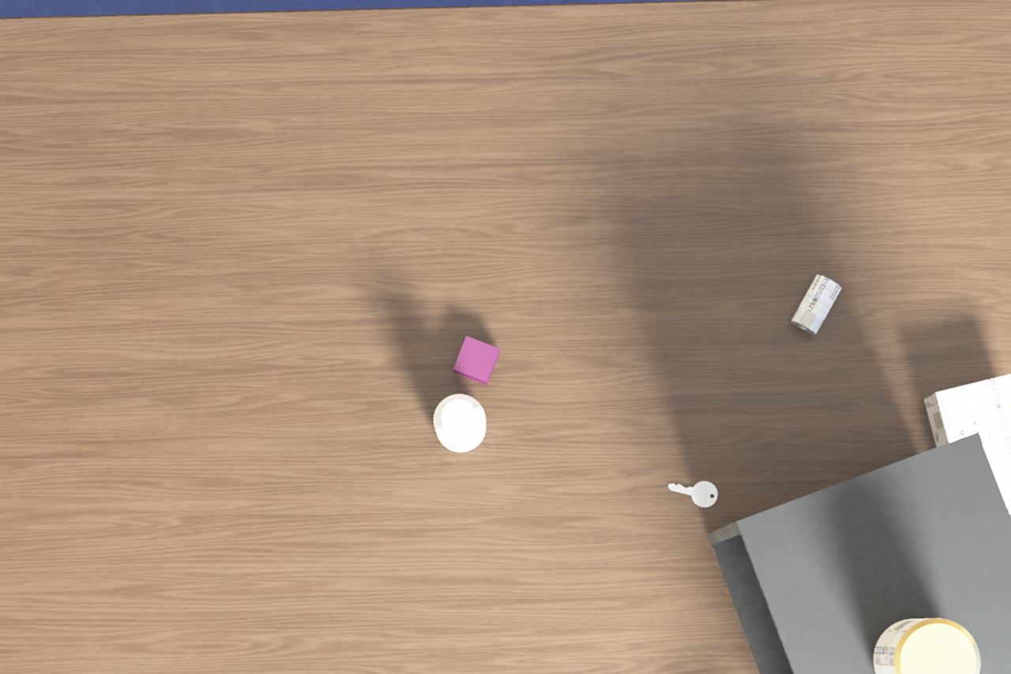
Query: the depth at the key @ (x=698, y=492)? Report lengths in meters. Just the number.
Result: 2.49
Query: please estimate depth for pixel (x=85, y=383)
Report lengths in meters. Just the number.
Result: 2.50
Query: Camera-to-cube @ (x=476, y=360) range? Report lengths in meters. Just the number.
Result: 2.47
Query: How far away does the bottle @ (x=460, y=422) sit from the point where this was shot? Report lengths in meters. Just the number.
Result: 2.38
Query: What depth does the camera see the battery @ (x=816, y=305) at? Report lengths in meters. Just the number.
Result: 2.49
